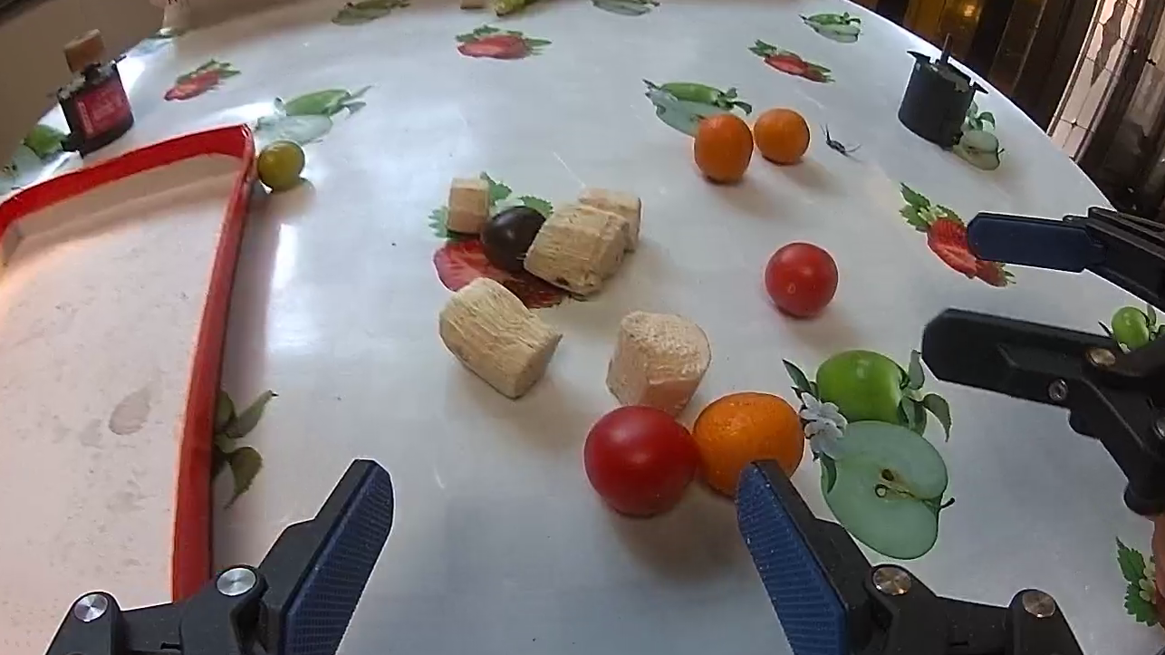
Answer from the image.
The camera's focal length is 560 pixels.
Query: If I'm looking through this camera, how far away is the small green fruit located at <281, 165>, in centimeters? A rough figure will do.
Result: about 26 centimeters
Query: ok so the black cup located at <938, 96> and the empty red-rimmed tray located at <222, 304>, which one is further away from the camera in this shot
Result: the black cup
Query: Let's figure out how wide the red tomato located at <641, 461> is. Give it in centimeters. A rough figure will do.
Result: about 3 centimeters
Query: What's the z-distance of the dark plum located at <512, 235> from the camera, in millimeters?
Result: about 219 millimeters
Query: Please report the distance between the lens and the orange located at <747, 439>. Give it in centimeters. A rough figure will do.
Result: about 16 centimeters
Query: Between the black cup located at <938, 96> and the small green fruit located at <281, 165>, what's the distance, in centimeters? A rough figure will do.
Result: about 47 centimeters
